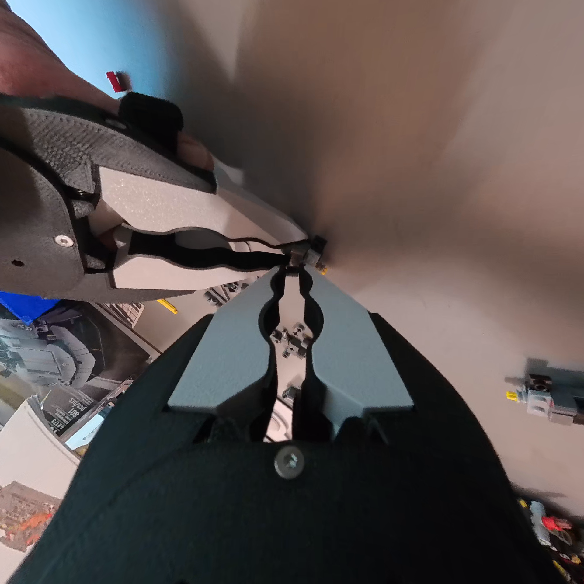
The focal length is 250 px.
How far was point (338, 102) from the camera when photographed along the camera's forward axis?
0.350 feet

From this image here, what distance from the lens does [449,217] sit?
0.112 m

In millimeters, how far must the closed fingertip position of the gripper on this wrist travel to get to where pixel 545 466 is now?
225

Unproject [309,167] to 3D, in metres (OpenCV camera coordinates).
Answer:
(0.009, -0.066, 0.129)

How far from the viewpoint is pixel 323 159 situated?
0.124 metres

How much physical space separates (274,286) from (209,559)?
88mm

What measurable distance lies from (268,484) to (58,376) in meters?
0.638

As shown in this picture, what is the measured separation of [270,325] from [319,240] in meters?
0.069

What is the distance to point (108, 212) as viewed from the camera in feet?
0.385

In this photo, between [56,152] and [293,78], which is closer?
[56,152]

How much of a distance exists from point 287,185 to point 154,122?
69 millimetres

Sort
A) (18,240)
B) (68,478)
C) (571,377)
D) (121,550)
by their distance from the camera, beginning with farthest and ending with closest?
(68,478)
(571,377)
(18,240)
(121,550)

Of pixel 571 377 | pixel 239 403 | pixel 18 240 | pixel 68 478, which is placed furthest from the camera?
pixel 68 478

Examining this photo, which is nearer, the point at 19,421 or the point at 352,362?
the point at 352,362

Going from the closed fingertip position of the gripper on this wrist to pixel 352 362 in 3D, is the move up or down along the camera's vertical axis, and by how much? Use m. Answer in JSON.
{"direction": "down", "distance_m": 0.037}

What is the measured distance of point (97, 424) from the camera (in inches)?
39.57

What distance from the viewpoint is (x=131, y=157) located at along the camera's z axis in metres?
0.087

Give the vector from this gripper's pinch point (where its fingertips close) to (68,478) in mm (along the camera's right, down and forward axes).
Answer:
(-244, 219, 116)

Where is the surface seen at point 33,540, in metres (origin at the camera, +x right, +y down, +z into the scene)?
(-0.286, 0.275, 0.271)

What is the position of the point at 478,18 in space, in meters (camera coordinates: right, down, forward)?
(0.058, -0.085, 0.076)

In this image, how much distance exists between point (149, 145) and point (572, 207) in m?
0.156

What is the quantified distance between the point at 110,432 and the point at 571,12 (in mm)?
164

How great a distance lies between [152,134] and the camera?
100mm

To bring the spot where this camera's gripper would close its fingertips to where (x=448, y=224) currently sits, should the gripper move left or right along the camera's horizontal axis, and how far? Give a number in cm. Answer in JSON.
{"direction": "right", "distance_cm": 7.2}

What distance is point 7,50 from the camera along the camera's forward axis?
81mm

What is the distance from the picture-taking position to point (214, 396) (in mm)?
65

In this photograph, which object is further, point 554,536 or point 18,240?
point 554,536
